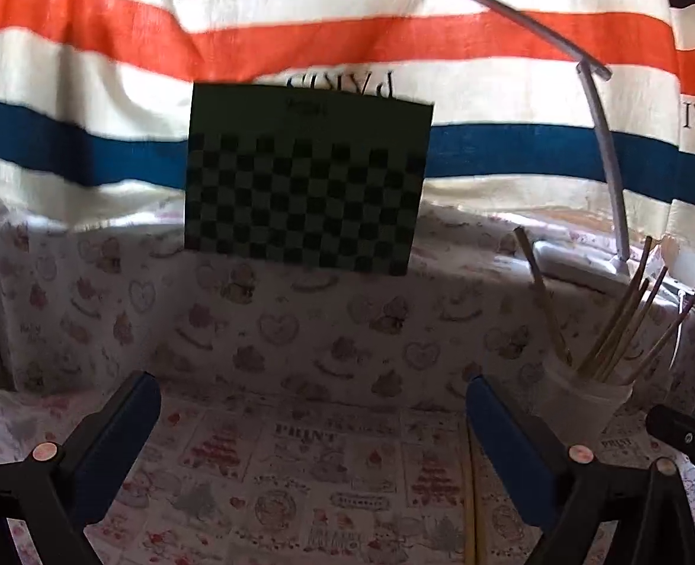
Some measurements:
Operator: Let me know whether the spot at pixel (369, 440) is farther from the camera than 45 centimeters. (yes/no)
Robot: No.
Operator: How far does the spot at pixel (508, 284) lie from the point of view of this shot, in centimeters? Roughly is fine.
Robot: 31
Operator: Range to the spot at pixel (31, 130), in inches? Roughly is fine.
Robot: 9
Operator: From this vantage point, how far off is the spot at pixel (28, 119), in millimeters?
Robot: 223
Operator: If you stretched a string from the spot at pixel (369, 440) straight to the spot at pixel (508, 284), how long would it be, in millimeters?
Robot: 187
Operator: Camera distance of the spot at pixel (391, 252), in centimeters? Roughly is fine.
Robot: 27
